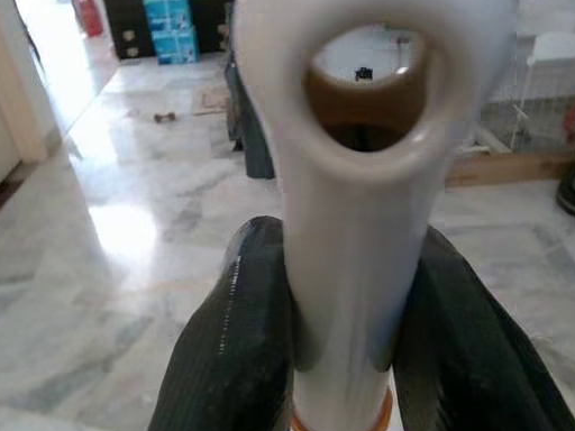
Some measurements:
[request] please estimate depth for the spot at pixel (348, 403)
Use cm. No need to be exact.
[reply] ~9 cm
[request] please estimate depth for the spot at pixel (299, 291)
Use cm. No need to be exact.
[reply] ~7 cm
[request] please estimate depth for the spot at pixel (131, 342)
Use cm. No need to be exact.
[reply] ~112 cm
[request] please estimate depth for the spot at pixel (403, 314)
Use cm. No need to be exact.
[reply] ~8 cm
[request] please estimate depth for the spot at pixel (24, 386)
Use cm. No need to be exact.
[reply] ~103 cm
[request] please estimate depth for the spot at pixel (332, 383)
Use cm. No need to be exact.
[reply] ~9 cm
